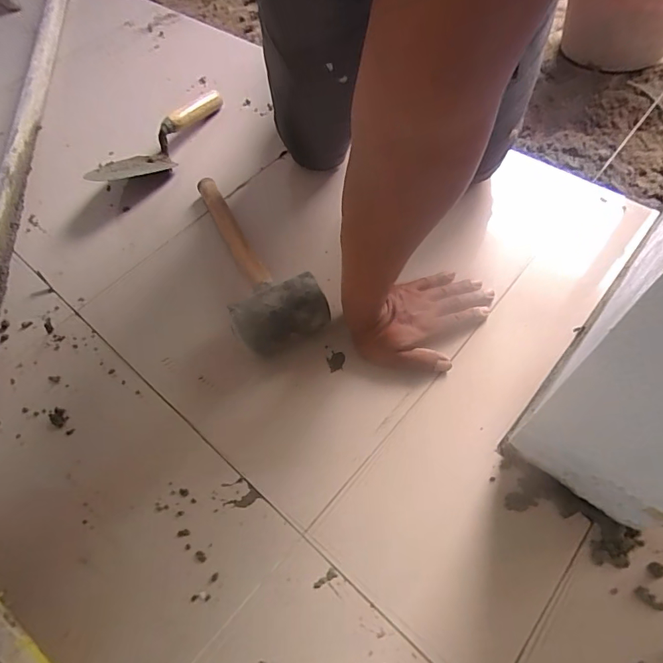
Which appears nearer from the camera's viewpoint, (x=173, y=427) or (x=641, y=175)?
(x=173, y=427)

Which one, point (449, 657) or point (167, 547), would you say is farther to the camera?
point (167, 547)

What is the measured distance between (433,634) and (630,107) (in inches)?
32.68

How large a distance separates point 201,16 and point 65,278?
2.618 feet

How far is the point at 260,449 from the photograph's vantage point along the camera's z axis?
0.459 meters

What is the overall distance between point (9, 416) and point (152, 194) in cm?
36.7

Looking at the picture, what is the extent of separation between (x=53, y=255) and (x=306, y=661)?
23.30 inches

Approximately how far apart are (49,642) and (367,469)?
1.026ft

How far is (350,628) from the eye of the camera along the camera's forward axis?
37.4 centimetres

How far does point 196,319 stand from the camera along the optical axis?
0.549m

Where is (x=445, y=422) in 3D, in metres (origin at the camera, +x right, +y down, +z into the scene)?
(0.120, 0.096, 0.462)

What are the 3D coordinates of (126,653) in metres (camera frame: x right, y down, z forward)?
(-0.173, 0.272, 0.372)

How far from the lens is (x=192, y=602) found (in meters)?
0.390

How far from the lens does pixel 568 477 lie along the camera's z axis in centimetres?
38.2

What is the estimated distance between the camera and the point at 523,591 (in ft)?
1.240

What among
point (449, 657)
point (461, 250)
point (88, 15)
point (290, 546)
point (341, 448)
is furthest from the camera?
point (88, 15)

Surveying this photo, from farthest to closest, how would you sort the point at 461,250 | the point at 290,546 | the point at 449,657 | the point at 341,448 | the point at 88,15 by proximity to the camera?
the point at 88,15
the point at 461,250
the point at 341,448
the point at 290,546
the point at 449,657

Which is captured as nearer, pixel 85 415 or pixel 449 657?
pixel 449 657

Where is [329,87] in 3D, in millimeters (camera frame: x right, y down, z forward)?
(-3, -310, 562)

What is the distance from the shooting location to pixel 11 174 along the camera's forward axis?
0.678m

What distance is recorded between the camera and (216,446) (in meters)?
0.463

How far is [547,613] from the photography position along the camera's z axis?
36.8 cm

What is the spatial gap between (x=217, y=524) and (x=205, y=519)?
0.041 ft
